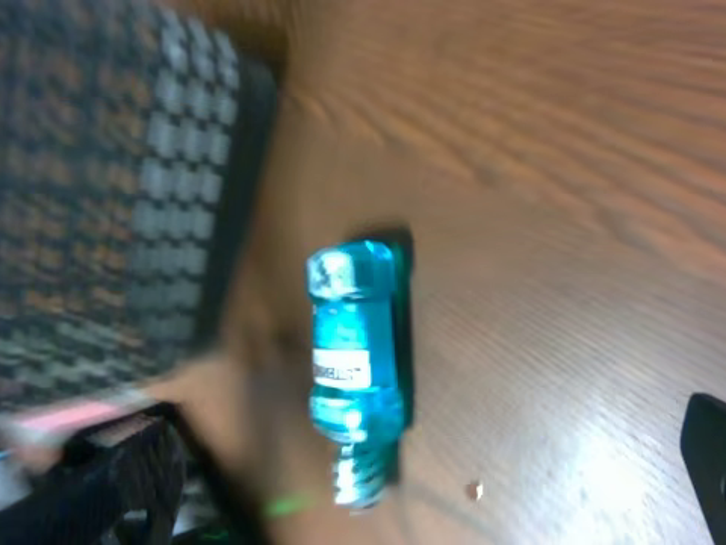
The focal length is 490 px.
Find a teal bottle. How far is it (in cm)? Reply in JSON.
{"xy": [356, 267], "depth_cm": 31.8}
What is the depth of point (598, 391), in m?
0.24
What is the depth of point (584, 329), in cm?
24.9
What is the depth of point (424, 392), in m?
0.32
